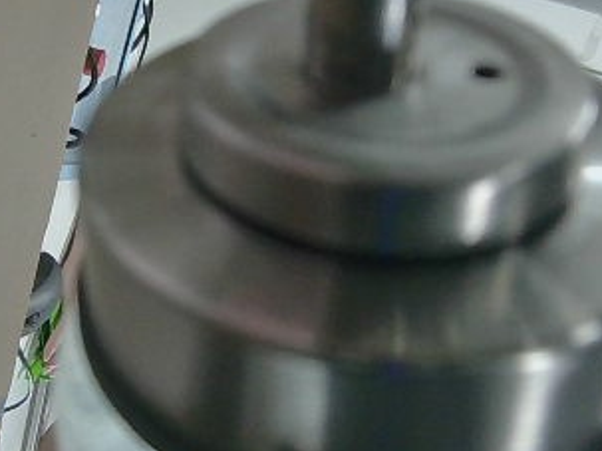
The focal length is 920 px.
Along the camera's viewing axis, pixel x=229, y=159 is 15.3 cm out.
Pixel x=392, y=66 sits 15.9 cm from the camera.
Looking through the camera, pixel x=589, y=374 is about 15.7 cm away.
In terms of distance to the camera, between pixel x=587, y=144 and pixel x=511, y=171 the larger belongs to pixel x=587, y=144.
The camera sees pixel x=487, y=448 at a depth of 15.5 cm.
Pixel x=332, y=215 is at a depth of 14.8 cm.
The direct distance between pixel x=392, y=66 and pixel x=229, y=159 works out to 3.3 cm.
